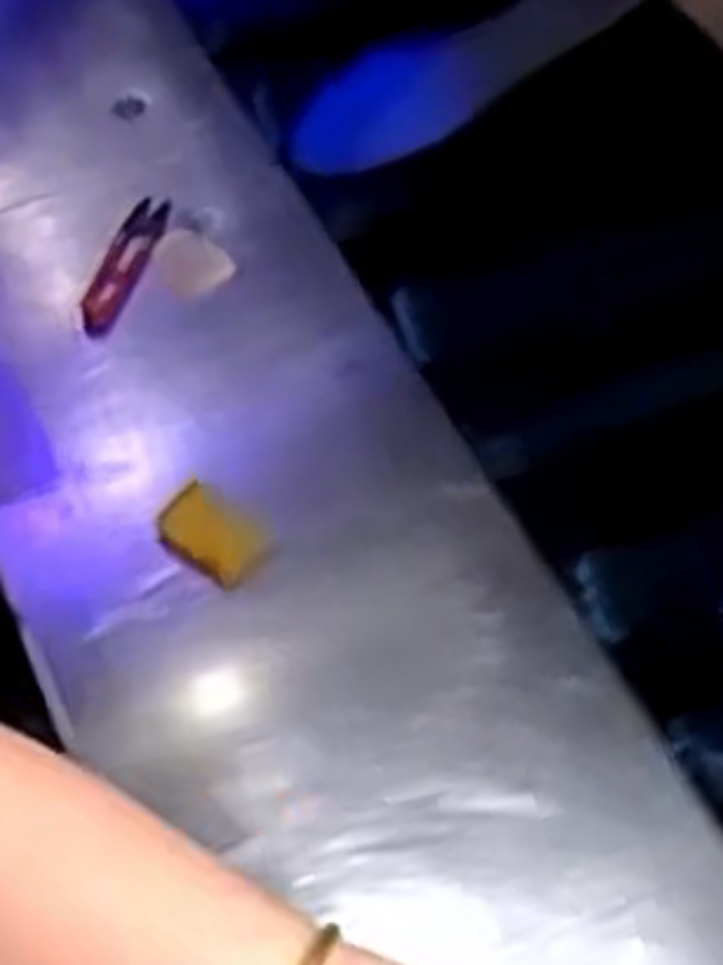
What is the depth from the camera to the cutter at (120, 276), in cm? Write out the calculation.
Edge pixels: (159, 200), (88, 336)
Real size parallel to the image plane ≈ 8.5 cm
Size in pixels = sqrt((159 - 88)^2 + (336 - 200)^2) = 153 px
Focal length ≈ 1680 px
Depth = focal length * real size / size in pixels = 1680 * 8.5 / 153 = 93.3 cm
